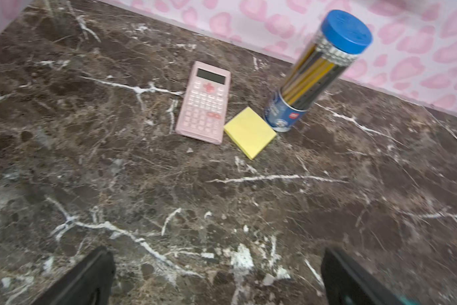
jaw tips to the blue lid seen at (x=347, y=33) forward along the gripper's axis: 10in
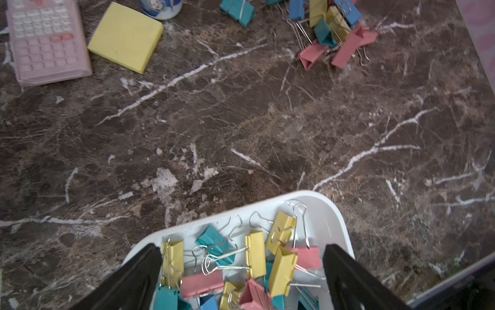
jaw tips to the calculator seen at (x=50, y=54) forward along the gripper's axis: 7in
